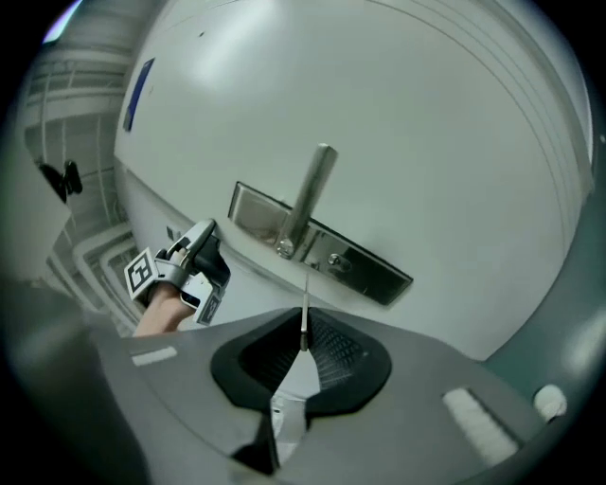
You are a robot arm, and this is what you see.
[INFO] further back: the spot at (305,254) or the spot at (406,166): The spot at (305,254)
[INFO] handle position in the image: (308,200)
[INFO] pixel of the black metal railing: Can't see any black metal railing
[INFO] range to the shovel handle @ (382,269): Not in frame
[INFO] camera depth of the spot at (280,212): 209 mm
